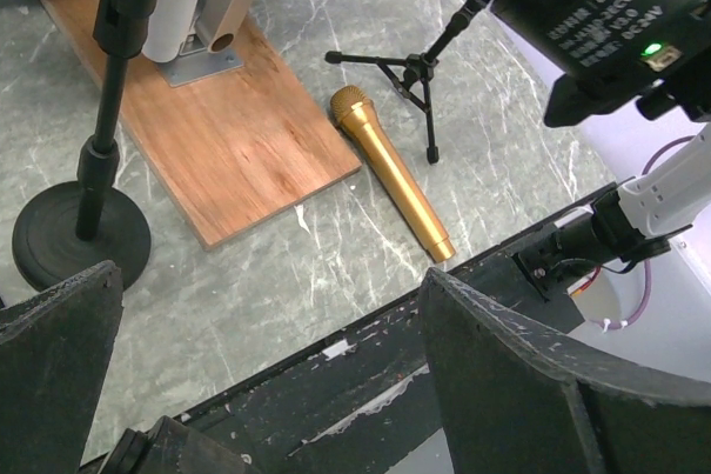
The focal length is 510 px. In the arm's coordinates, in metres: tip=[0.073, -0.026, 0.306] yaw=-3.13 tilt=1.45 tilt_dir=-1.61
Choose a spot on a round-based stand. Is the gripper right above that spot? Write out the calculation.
Round-based stand: at (102, 152)
Going straight down, the gripper lands at: (120, 421)
Error right in the image ≈ -0.057 m
Error up in the image ≈ 0.133 m
Image right, in the arm's axes = (cos(yaw), sin(yaw)) = (cos(-3.13), sin(-3.13)) = (-1.000, -0.012)
Image up, in the arm's axes = (-sin(yaw), cos(yaw)) = (0.012, -1.000)
Move = error right × image right + error up × image up = -0.057 × (-1.000, -0.012) + 0.133 × (0.012, -1.000) = (0.059, -0.132) m
Target = tip + move = (0.073, -0.026) + (0.059, -0.132) = (0.132, -0.158) m
Distance to move = √(0.059² + (-0.132)²) = 0.145 m
Lined up (within 0.02 m)? 0.145 ≥ 0.02, so no
